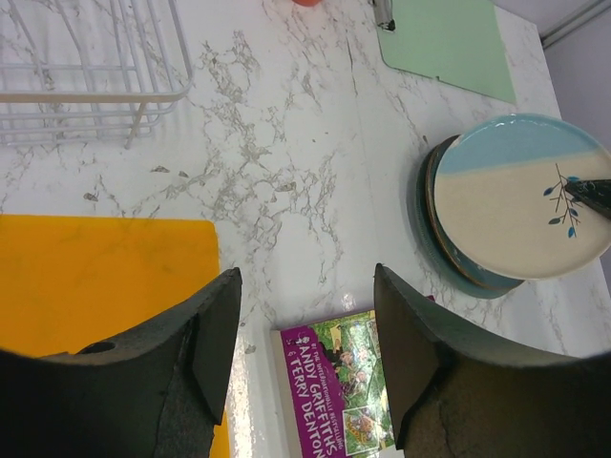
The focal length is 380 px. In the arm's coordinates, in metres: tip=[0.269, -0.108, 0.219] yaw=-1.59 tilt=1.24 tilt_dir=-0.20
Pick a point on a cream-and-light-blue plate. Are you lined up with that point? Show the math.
Cream-and-light-blue plate: at (506, 210)
Spot straight below the gripper: (197, 317)
Gap right in the image ~ 0.339 m
Gap up in the image ~ 0.133 m
Image right, in the arm's axes = (cos(yaw), sin(yaw)) = (cos(-1.59), sin(-1.59)) = (-0.019, -1.000)
Image up, in the arm's axes = (-sin(yaw), cos(yaw)) = (1.000, -0.019)
Move = gap right * image right + gap up * image up = 0.339 * (-0.019, -1.000) + 0.133 * (1.000, -0.019) = (0.127, -0.342) m
Target = tip + move = (0.269, -0.108) + (0.127, -0.342) = (0.396, -0.450) m
Distance to move = sqrt(0.127**2 + (-0.342)**2) = 0.365 m
Lined up (within 0.02 m)? 0.365 >= 0.02, so no
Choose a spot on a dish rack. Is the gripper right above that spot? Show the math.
Dish rack: at (94, 69)
Spot straight below the gripper: (197, 317)
Gap right in the image ~ -0.112 m
Gap up in the image ~ 0.211 m
Image right, in the arm's axes = (cos(yaw), sin(yaw)) = (cos(-1.59), sin(-1.59)) = (-0.019, -1.000)
Image up, in the arm's axes = (-sin(yaw), cos(yaw)) = (1.000, -0.019)
Move = gap right * image right + gap up * image up = -0.112 * (-0.019, -1.000) + 0.211 * (1.000, -0.019) = (0.213, 0.108) m
Target = tip + move = (0.269, -0.108) + (0.213, 0.108) = (0.482, 0.000) m
Distance to move = sqrt(0.213**2 + 0.108**2) = 0.239 m
Lined up (within 0.02 m)? 0.239 >= 0.02, so no
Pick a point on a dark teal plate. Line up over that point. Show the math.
Dark teal plate: at (482, 277)
Spot straight below the gripper: (197, 317)
Gap right in the image ~ 0.329 m
Gap up in the image ~ 0.057 m
Image right, in the arm's axes = (cos(yaw), sin(yaw)) = (cos(-1.59), sin(-1.59)) = (-0.019, -1.000)
Image up, in the arm's axes = (-sin(yaw), cos(yaw)) = (1.000, -0.019)
Move = gap right * image right + gap up * image up = 0.329 * (-0.019, -1.000) + 0.057 * (1.000, -0.019) = (0.051, -0.330) m
Target = tip + move = (0.269, -0.108) + (0.051, -0.330) = (0.320, -0.438) m
Distance to move = sqrt(0.051**2 + (-0.330)**2) = 0.334 m
Lined up already (within 0.02 m)? 0.334 >= 0.02, so no
